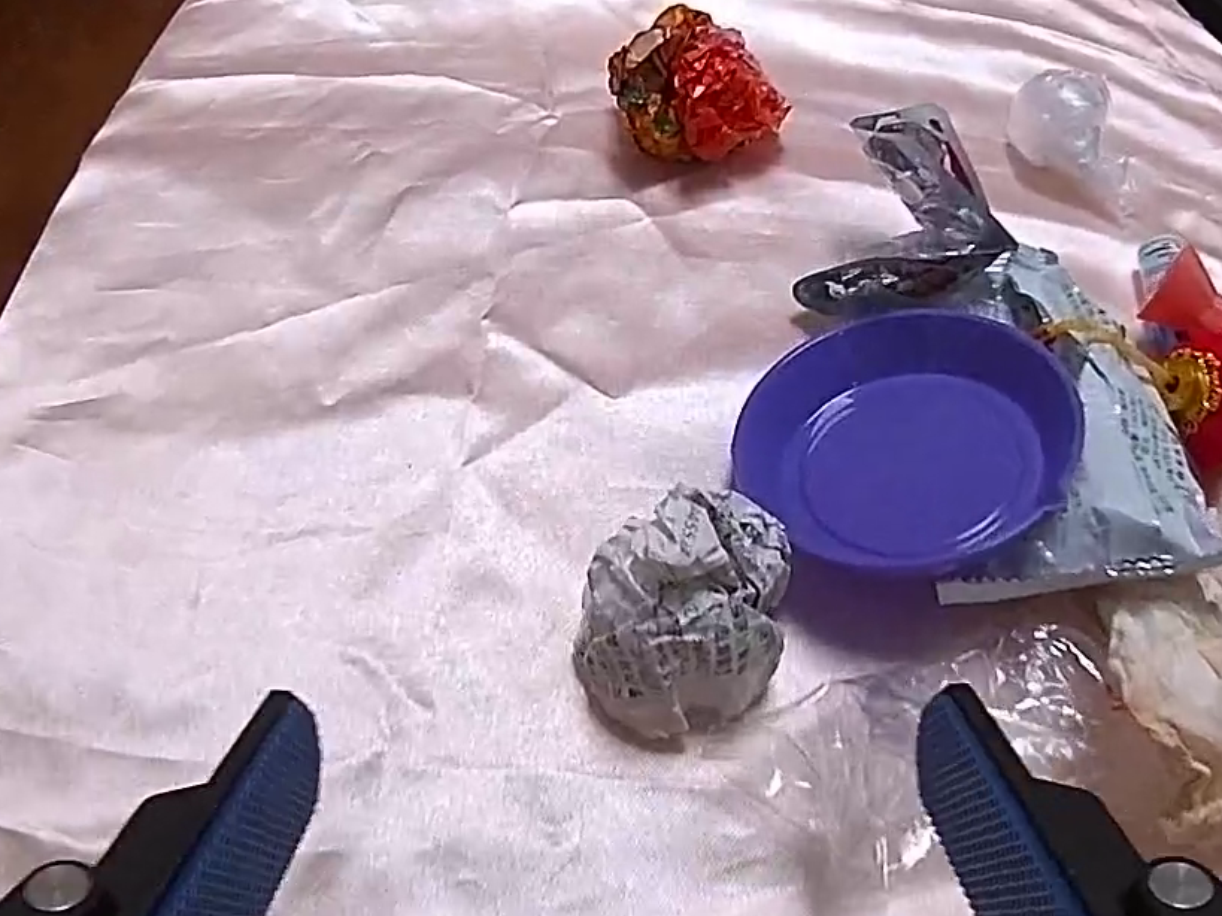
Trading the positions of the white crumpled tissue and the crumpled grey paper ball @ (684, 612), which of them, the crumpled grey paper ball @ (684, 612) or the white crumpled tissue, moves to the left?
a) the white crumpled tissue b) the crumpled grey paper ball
a

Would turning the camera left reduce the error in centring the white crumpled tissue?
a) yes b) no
b

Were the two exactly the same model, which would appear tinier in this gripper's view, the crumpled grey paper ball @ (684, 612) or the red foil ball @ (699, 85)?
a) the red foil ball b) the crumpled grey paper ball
a

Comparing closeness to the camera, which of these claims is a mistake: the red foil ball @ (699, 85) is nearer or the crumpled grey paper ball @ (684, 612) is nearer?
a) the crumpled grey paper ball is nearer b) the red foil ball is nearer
b

